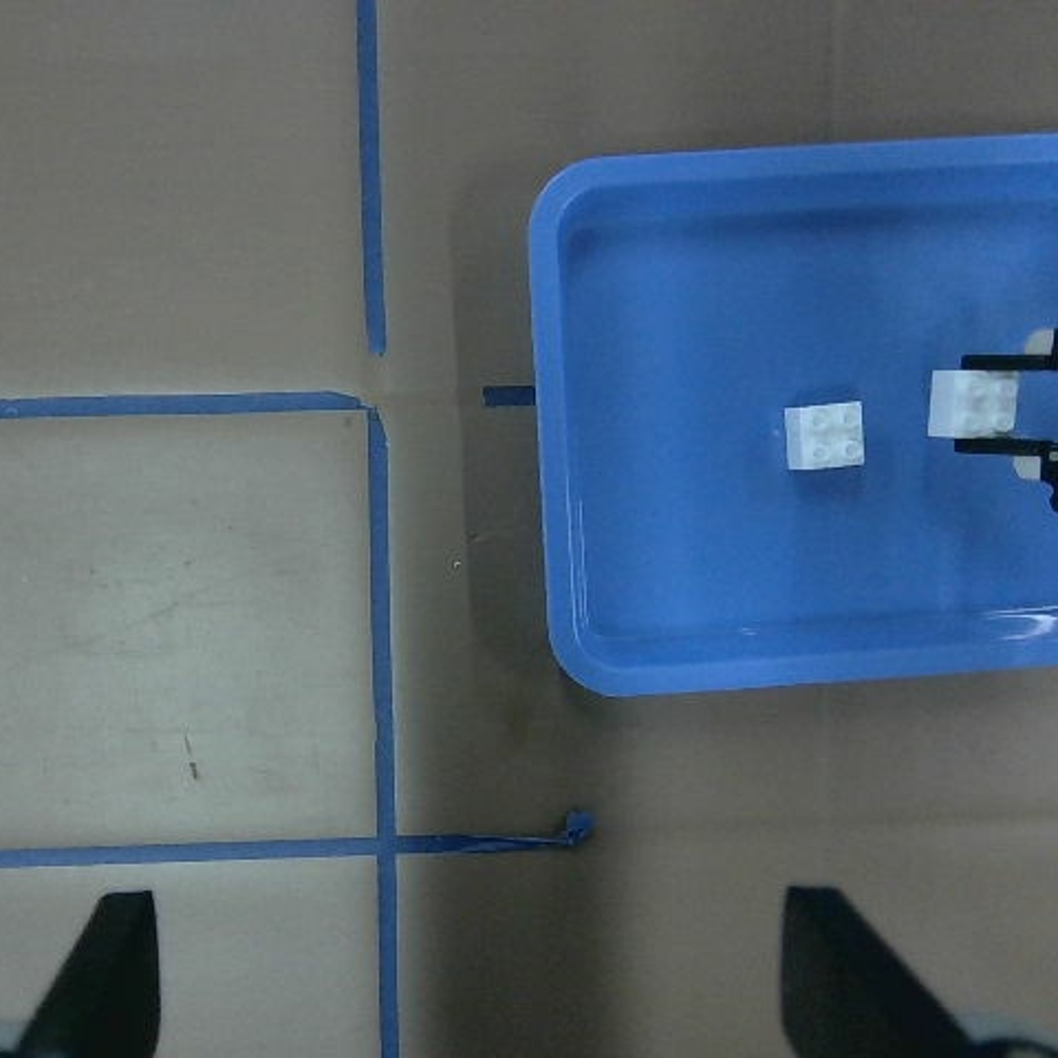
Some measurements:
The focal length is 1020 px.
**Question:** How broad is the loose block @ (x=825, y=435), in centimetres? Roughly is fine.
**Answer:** 4 cm

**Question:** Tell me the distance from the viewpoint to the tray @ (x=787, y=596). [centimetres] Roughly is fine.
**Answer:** About 54 cm.

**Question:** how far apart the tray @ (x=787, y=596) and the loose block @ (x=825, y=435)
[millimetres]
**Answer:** Just about 88 mm.

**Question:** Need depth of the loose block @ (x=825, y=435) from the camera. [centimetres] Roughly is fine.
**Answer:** 52 cm or so.

